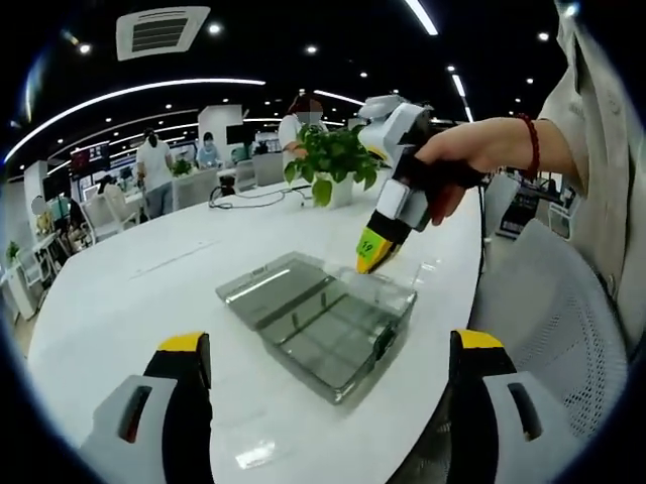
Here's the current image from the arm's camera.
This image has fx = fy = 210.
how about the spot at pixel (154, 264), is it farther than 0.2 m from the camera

yes

